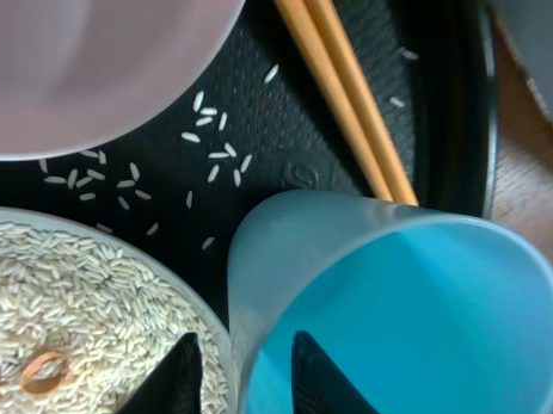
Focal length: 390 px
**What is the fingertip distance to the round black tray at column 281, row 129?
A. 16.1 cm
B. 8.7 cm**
B.

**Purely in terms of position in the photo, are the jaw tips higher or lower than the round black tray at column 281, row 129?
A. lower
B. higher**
A.

